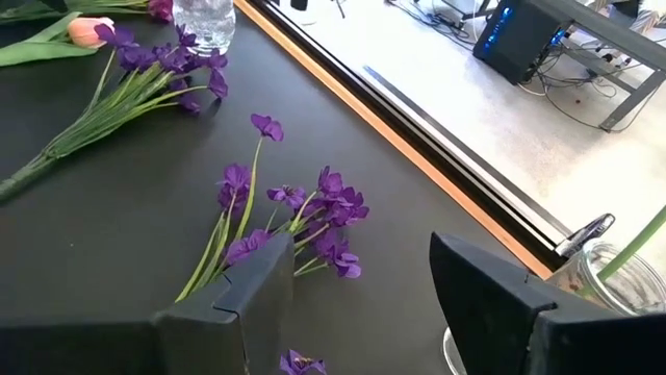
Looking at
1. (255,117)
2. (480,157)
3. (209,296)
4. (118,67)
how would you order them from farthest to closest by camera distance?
(480,157)
(118,67)
(255,117)
(209,296)

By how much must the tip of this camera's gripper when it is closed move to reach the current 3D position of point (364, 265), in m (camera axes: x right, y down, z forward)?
(0.012, 0.050, 0.191)

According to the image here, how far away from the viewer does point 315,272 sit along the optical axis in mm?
283

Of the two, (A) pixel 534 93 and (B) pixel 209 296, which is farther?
(A) pixel 534 93

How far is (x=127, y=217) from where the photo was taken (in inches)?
10.82

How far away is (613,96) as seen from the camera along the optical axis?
2.933 meters

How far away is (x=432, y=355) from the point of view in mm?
262

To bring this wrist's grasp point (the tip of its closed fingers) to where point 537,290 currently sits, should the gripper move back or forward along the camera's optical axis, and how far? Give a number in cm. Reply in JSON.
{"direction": "back", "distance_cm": 4.1}

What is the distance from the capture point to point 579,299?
0.064 meters

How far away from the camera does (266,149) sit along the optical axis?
1.191ft

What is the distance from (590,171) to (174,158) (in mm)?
2527

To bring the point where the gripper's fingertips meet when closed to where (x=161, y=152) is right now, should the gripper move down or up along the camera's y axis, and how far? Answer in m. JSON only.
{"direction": "up", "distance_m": 0.053}

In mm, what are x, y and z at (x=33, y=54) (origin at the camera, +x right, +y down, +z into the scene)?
(-327, -143, 359)

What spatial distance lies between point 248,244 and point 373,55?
242.1cm

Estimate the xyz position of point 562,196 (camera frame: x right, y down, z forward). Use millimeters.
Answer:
(1266, 46, 1901)

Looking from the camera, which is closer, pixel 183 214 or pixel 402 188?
pixel 183 214

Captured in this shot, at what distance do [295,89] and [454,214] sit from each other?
25.6 cm

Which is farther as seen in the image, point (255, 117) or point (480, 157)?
point (480, 157)

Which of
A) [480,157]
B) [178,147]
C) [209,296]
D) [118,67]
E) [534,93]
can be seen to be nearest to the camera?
[209,296]

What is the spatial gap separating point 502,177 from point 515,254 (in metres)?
1.690

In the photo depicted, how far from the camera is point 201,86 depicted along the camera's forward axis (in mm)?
371

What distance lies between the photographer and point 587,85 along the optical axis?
116.19 inches

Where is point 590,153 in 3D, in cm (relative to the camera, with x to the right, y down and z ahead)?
(170.8, -23.5, 227.4)

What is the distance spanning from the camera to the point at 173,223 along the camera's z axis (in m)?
0.281

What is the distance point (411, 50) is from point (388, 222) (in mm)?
2590

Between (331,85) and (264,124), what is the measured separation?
228 mm

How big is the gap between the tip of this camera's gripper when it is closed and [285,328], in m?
0.171
